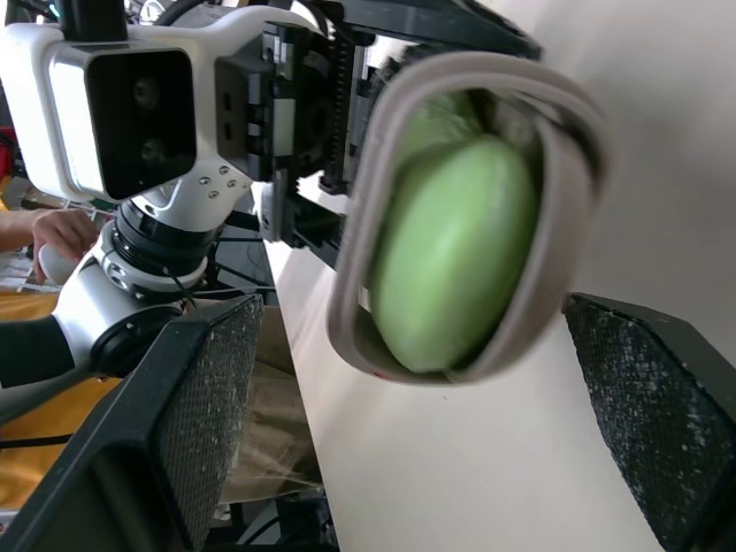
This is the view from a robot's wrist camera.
How far away does the green soap bar located at (454, 253) sit from the point where this was shot in cm? Number only. Answer: 7.2
Guess how far the point at (148, 106) is from the lens. Report lengths in cm. Number only. Answer: 13.0
Please estimate how far the green soap bar located at (454, 253) lies from the point at (85, 100). Report lengths in cm. Number only. Answer: 10.4
closer to camera: the point at (423, 280) or the point at (194, 217)? Answer: point at (423, 280)
Please identify which of the point at (288, 451) and the point at (422, 216) is nearest the camera. Answer: point at (422, 216)
